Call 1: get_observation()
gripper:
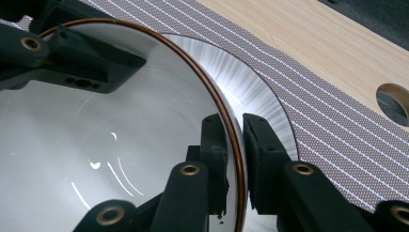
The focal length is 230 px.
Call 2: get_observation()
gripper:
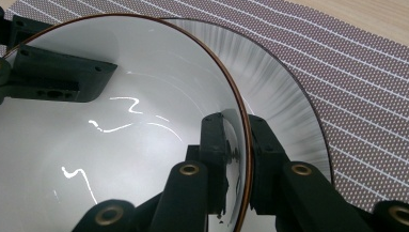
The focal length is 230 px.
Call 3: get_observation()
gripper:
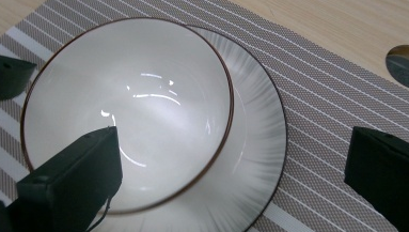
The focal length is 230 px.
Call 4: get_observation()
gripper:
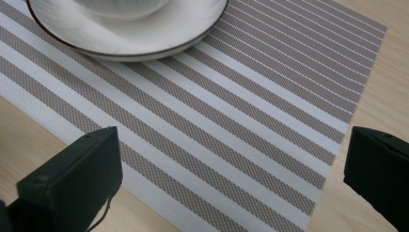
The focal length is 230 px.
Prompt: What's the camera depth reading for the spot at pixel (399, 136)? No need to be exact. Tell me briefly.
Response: The camera is 202 mm from the spot at pixel (399, 136).

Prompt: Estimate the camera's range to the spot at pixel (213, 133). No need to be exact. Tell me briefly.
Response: It's about 193 mm away.

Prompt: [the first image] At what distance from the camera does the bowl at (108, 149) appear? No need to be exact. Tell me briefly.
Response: Somewhere near 138 mm.

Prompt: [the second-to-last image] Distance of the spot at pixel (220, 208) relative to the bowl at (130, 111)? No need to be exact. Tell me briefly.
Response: 108 mm

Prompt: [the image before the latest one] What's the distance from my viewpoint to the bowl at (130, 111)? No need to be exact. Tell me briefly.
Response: Depth: 201 mm.

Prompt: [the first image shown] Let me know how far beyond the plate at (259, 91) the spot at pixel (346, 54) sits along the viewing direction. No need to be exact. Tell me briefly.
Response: It's 70 mm farther away.

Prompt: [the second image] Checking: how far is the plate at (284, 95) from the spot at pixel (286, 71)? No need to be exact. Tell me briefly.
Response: Estimated: 13 mm.

